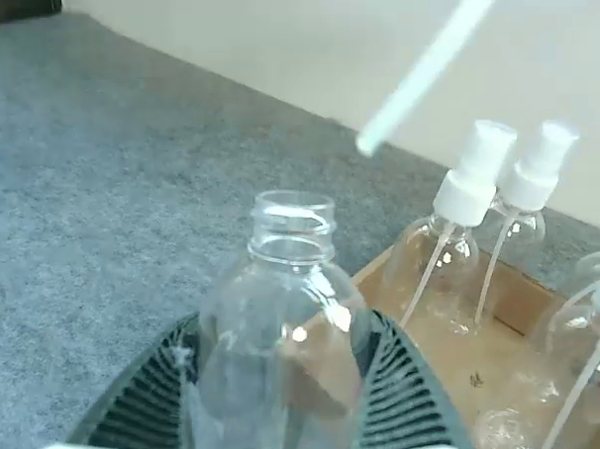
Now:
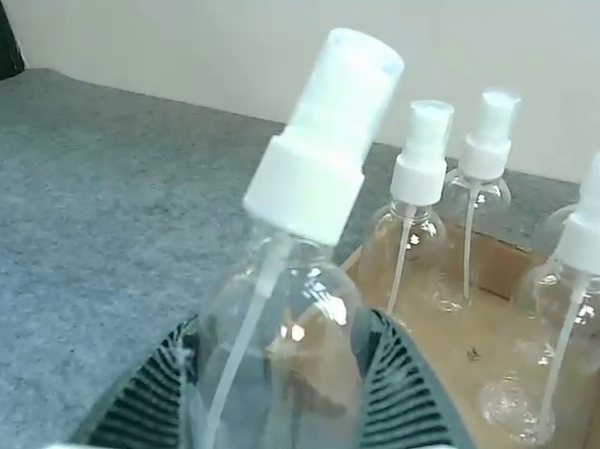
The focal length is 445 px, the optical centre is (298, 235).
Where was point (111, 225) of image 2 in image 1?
[132, 187]
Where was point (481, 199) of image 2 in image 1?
[516, 228]
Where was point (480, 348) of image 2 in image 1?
[484, 375]
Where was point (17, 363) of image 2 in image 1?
[22, 310]
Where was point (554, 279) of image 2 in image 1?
[584, 323]
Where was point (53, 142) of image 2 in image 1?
[84, 92]
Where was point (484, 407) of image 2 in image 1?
[481, 435]
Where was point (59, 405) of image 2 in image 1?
[61, 360]
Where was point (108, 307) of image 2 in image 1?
[120, 269]
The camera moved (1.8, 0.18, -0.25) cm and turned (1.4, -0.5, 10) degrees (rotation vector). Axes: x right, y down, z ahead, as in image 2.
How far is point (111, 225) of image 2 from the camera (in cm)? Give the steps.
In image 1: (132, 187)
Lens distortion: small
Corrected for the turn = (132, 187) rotated by (-1.4, 0.5, -10) degrees = (132, 227)
Disparity in x = 132 - 111 = 21 px
Pixels from centre = 132 - 298 = -166 px
Depth = (focal length × move right - pixels from centre × move ahead) / disparity = (445 × 1.8 - (-166) × (-0.25)) / 21 = (801 - 41.5) / 21 = 759.5 / 21 = 36.2 cm
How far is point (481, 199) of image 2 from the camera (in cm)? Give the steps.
In image 1: (516, 228)
Lens distortion: small
Corrected for the turn = (516, 228) rotated by (-1.4, 0.5, -10) degrees = (517, 201)
Disparity in x = 517 - 481 = 36 px
Pixels from centre = 517 - 298 = 219 px
Depth = (focal length × move right - pixels from centre × move ahead) / disparity = (445 × 1.8 - 219 × (-0.25)) / 36 = (801 - (-54.75)) / 36 = 855.75 / 36 = 23.8 cm
